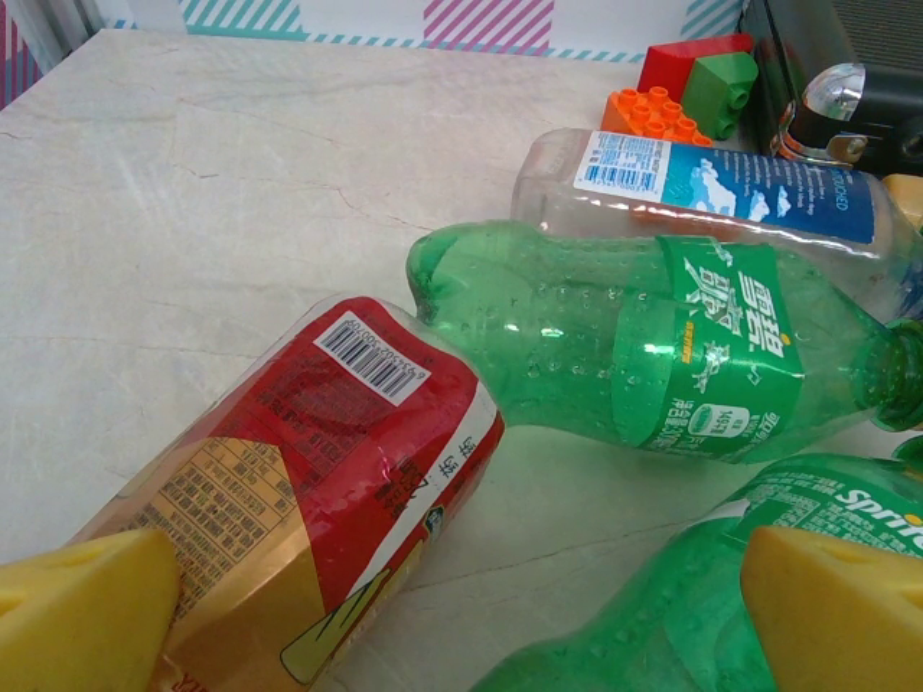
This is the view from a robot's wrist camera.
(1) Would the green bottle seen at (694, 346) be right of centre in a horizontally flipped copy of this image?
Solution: No
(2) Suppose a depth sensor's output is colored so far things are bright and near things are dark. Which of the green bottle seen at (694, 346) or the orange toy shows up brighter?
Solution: The orange toy
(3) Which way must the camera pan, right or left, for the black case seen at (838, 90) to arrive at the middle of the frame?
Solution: Right
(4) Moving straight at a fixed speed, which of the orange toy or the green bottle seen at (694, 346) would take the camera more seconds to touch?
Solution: The orange toy
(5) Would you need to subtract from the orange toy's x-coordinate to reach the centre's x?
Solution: Yes
